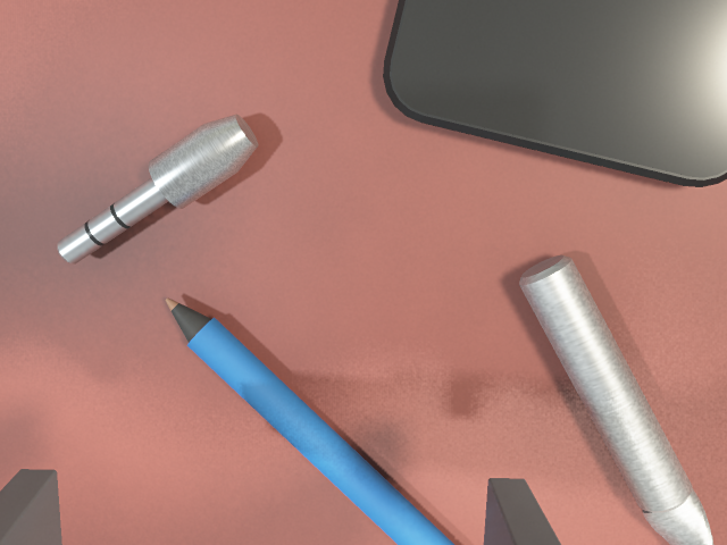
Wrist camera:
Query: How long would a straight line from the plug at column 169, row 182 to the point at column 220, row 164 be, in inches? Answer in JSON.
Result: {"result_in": 0.5}
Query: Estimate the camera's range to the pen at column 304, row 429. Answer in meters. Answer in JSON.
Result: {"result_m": 0.168}
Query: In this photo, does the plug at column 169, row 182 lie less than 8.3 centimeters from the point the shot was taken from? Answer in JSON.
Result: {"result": false}
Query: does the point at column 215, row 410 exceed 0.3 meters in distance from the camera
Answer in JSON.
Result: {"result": false}
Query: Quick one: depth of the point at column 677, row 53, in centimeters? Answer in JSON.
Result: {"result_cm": 14.6}
